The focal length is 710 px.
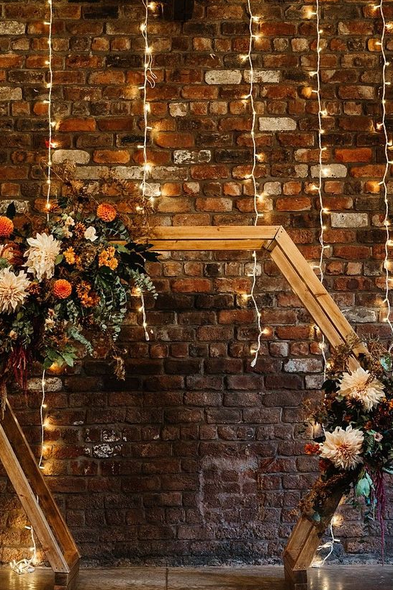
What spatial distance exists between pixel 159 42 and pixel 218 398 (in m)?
1.95

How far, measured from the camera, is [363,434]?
294cm

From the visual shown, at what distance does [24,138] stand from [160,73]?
816mm

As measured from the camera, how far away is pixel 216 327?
12.4 ft

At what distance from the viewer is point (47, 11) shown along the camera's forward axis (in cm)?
388

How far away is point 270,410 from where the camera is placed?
12.3 ft

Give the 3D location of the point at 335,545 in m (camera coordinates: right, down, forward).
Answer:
(0.71, 1.29, 3.70)

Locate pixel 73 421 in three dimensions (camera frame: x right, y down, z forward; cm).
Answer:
(-64, 66, 369)

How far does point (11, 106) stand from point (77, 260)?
4.49 ft

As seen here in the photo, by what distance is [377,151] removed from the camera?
389cm

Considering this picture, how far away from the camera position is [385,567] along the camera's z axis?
3632 millimetres

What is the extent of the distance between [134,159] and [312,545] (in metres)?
2.12

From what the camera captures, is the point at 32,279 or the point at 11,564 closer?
the point at 32,279

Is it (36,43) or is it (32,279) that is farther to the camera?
(36,43)

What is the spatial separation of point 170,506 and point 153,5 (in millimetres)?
2676

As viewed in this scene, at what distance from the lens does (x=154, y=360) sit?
3.75 metres

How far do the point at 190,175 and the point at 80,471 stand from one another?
1.66m

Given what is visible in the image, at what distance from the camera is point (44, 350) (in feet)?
9.60

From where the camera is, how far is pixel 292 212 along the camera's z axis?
384cm

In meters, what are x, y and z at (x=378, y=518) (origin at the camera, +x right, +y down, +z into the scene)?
(0.93, 1.13, 3.66)

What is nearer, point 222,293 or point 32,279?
point 32,279
